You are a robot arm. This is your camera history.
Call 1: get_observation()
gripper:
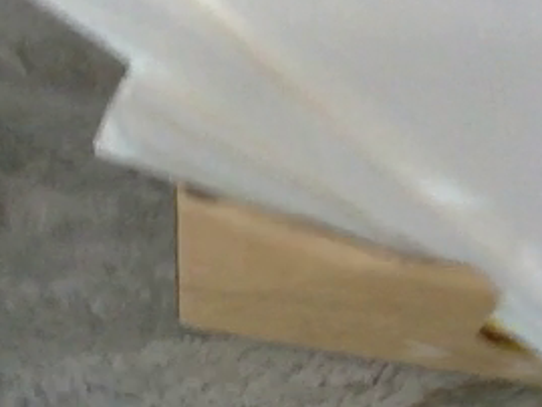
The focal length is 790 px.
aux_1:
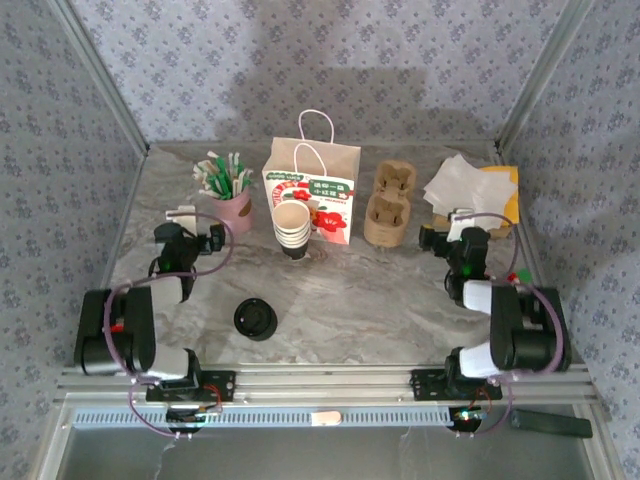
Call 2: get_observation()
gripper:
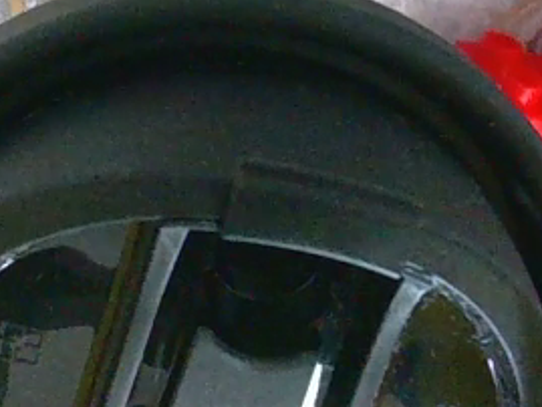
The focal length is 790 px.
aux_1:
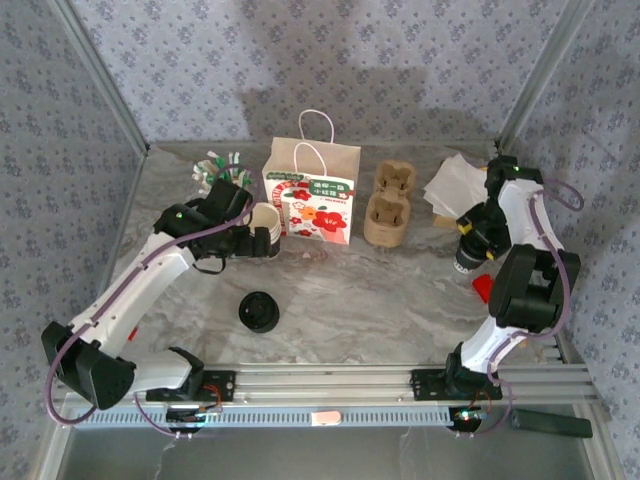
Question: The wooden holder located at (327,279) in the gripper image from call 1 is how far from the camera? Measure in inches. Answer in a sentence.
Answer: I'd estimate 6.3 in.

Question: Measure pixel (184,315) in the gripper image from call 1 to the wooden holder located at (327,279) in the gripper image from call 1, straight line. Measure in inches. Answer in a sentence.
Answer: I'd say 1.8 in.

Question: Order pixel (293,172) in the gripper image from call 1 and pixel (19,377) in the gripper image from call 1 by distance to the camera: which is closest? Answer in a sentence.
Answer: Pixel (293,172) in the gripper image from call 1 is closer to the camera.

